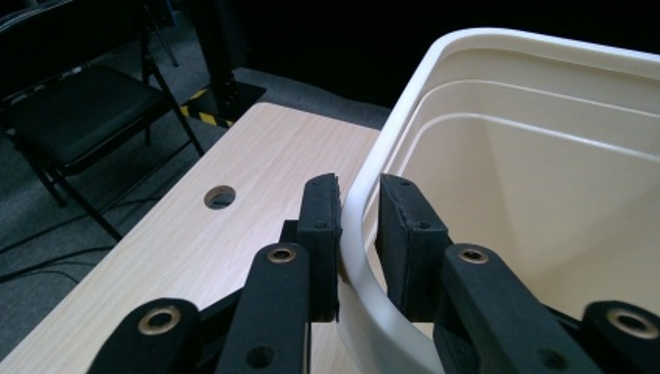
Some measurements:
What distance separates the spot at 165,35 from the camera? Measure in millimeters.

~2277 millimeters

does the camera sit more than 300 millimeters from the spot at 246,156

yes

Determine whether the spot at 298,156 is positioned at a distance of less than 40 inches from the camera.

yes

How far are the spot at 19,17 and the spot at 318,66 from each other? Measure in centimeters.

~102.6 centimeters

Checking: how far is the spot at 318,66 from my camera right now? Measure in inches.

~59.5 inches

